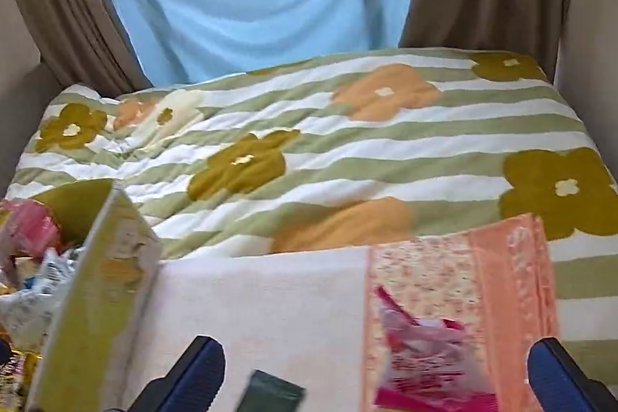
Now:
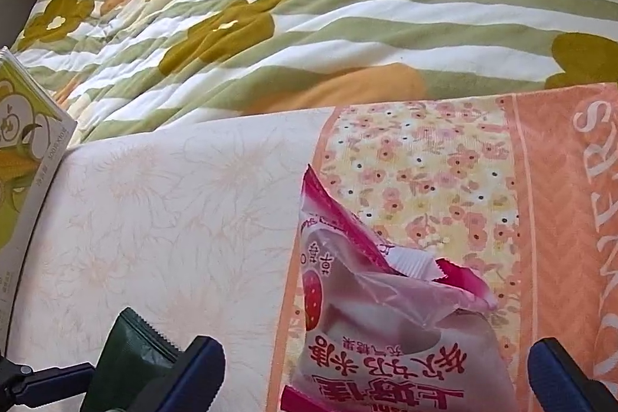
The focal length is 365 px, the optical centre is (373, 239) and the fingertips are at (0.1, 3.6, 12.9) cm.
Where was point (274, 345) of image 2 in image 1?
[361, 376]
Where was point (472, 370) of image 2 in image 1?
[463, 362]
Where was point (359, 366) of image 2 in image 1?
[415, 367]
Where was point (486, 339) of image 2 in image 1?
[470, 350]
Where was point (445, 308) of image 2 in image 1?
[451, 337]
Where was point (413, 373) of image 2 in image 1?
[439, 366]
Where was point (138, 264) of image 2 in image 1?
[261, 343]
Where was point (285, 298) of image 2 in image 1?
[364, 352]
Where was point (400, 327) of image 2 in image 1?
[431, 347]
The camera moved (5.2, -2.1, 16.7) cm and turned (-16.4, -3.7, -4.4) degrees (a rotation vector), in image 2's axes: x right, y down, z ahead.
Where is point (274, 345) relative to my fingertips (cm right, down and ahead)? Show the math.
Match in image 1: (361, 376)
Lens distortion: small
Without the rotation = (361, 376) rotated by (16.4, 3.7, 4.4) degrees = (379, 265)
Parallax in x = 379 - 274 = 105 px
Pixels from centre = 379 - 373 = 6 px
Depth = (focal length * move right - pixels from centre * move ahead) / parallax = (365 * 5.2 - 6 * 16.7) / 105 = (1898 - 100.2) / 105 = 1797.8 / 105 = 17.1 cm
Right of the camera: about -4.9 cm
Down from the camera: about 5.2 cm
From the fingertips = (right, down, depth) - fingertips = (-4.9, 5.2, 17.1) - (0.1, 3.6, 12.9) = (-5.0, 1.6, 4.2) cm
Between the fingers? no
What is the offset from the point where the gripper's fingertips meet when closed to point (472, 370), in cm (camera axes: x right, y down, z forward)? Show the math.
Match in image 1: (463, 362)
Lens distortion: small
Without the rotation = (463, 362) rotated by (16.4, 3.7, 4.4) degrees = (477, 261)
Parallax in y = 261 - 370 = -109 px
Pixels from centre = 261 - 239 = 22 px
Depth = (focal length * move down - pixels from centre * move ahead) / parallax = (365 * (-2.1) - 22 * 16.7) / (-109) = (-766.5 - 367.4) / (-109) = -1133.9 / (-109) = 10.4 cm
Right of the camera: about 3.0 cm
Down from the camera: about 4.0 cm
From the fingertips = (right, down, depth) - fingertips = (3.0, 4.0, 10.4) - (0.1, 3.6, 12.9) = (2.9, 0.4, -2.5) cm
Between the fingers? maybe
